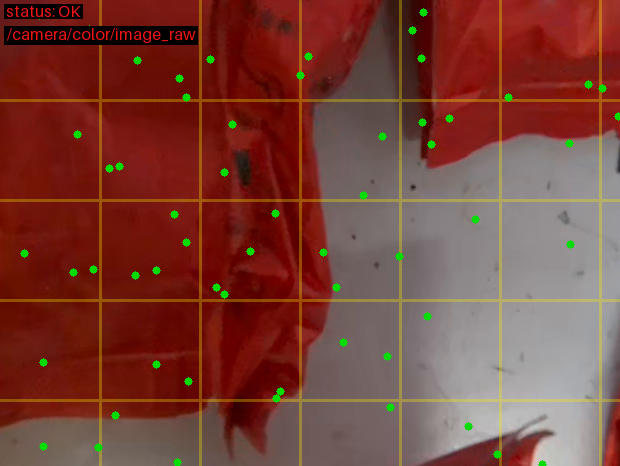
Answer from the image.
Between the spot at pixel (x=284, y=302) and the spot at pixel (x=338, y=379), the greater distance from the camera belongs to the spot at pixel (x=338, y=379).
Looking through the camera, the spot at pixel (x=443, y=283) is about 12.4 centimeters away.
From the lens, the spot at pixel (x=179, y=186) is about 9.4 centimeters away.
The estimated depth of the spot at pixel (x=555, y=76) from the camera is 10.6 centimeters.
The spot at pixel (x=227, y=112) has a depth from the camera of 9.3 centimeters.
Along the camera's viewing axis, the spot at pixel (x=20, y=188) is 9.0 centimeters out.
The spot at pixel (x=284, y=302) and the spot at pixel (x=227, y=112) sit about 2.6 centimeters from each other.
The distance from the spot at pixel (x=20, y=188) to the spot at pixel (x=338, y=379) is 6.3 centimeters.
